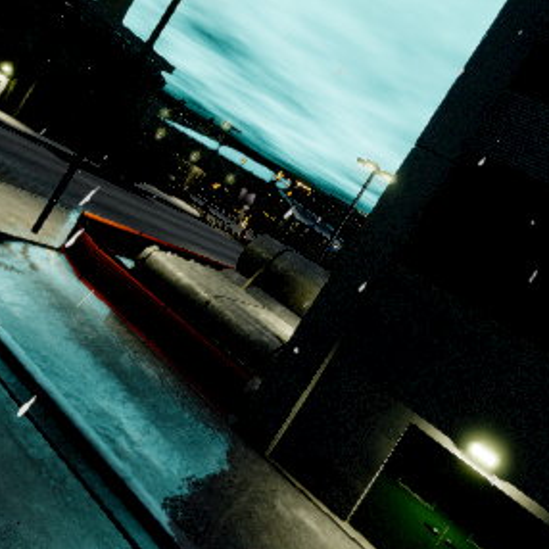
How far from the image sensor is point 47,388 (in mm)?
10156

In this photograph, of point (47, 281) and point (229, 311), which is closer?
point (47, 281)

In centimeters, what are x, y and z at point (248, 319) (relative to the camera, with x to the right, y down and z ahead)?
(-79, 113, 1668)

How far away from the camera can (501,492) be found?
498 inches

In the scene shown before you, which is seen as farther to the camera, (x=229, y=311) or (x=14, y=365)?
(x=229, y=311)

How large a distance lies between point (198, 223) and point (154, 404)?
44.9m

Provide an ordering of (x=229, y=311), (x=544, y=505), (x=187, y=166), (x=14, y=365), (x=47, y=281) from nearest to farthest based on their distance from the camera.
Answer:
(x=14, y=365) → (x=544, y=505) → (x=47, y=281) → (x=229, y=311) → (x=187, y=166)

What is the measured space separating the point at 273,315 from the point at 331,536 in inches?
324

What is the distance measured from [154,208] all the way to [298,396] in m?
35.4

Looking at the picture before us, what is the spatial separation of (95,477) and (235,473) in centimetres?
386

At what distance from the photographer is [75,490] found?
8802 mm

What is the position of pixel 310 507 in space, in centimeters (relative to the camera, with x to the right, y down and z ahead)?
(61, 461, 1325)

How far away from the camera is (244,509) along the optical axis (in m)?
11.8

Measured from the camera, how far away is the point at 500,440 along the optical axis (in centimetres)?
1260

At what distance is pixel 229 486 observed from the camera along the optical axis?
12128mm

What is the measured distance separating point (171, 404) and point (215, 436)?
1174 millimetres

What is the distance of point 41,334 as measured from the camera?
13.2 m

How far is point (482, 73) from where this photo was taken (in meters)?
13.5

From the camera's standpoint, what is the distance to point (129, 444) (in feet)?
37.5

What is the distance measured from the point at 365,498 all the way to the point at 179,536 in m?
5.65

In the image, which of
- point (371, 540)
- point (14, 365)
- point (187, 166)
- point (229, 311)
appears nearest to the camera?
point (14, 365)

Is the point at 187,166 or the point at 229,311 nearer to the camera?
the point at 229,311

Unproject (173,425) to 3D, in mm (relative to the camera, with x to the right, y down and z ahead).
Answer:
(-2155, 3039, 12978)
